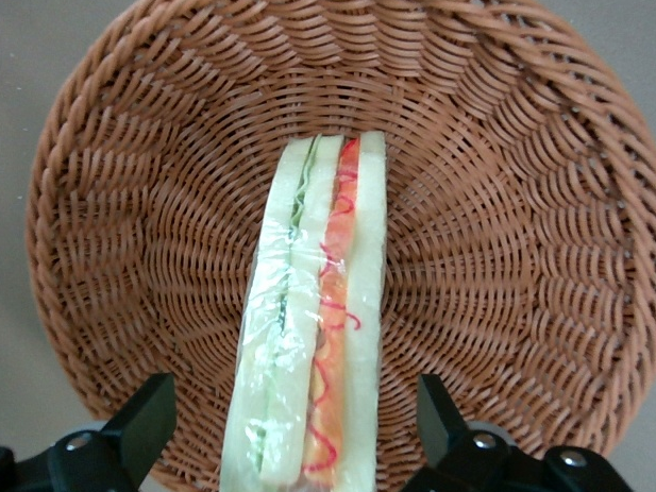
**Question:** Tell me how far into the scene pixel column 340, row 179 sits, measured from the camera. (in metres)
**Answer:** 0.173m

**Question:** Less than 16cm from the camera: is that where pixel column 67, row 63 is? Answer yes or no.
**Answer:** no

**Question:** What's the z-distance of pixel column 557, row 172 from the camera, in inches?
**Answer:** 7.0in

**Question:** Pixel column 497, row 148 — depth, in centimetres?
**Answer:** 19.7cm

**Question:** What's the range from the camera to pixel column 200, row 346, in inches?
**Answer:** 10.0in

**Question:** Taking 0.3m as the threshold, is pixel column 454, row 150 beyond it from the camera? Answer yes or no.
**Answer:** no

